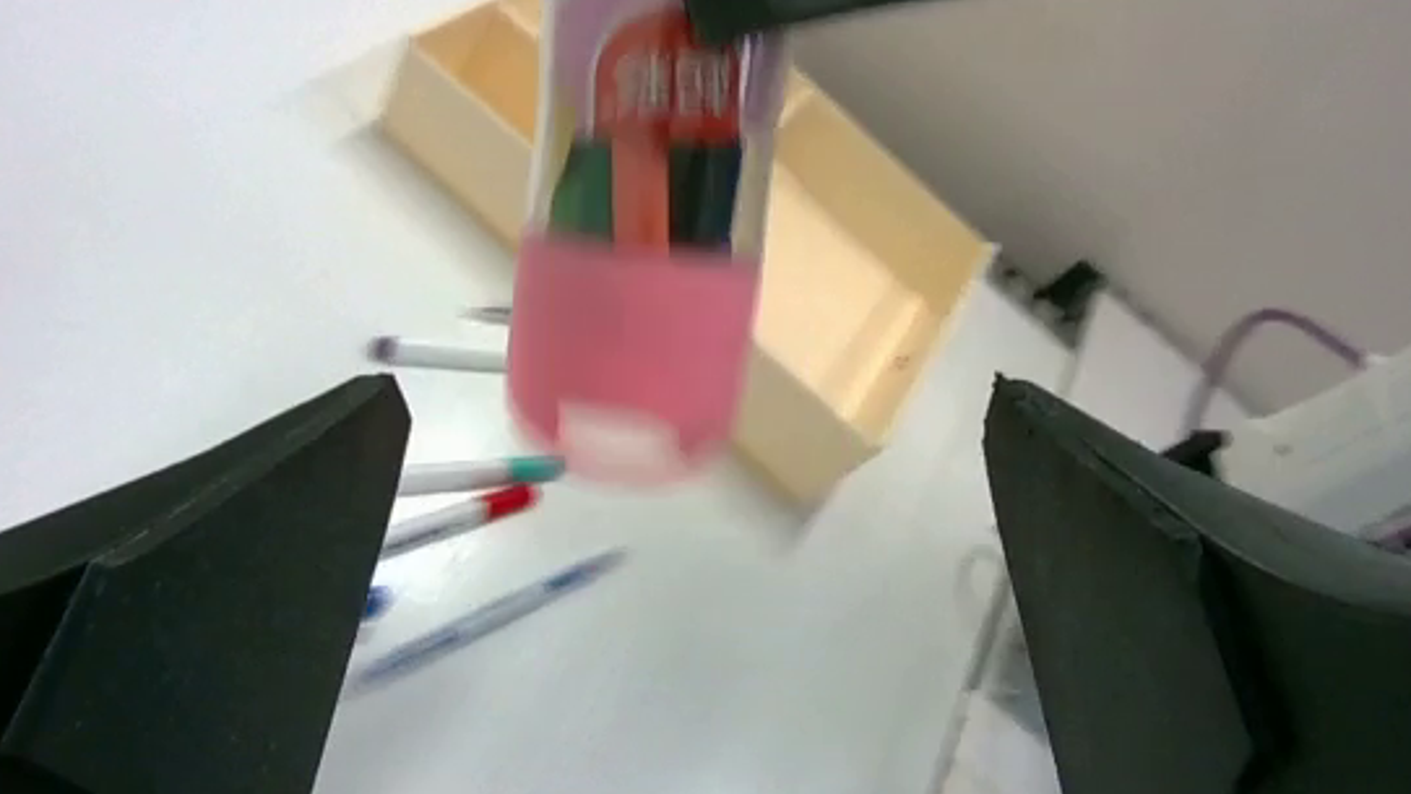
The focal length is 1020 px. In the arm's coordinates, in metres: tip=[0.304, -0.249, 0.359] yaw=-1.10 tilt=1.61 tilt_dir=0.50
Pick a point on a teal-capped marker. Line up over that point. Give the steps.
Teal-capped marker: at (521, 469)
Going straight down, the gripper lands at: (635, 462)
Error right in the picture ≈ 0.057 m, after correcting for the viewing angle (in raw pixels, the point is left of the landing spot)
Error up in the picture ≈ 0.190 m
Picture right, in the arm's axes = (cos(yaw), sin(yaw)) = (cos(-1.10), sin(-1.10)) = (0.454, -0.891)
Picture up, in the arm's axes = (-sin(yaw), cos(yaw)) = (0.891, 0.454)
Move = error right × picture right + error up × picture up = 0.057 × (0.454, -0.891) + 0.190 × (0.891, 0.454) = (0.195, 0.035) m
Goal = tip + move = (0.304, -0.249) + (0.195, 0.035) = (0.499, -0.214) m
Distance to move = √(0.195² + 0.035²) = 0.198 m
Lined up already (within 0.02 m)? 0.198 ≥ 0.02, so no
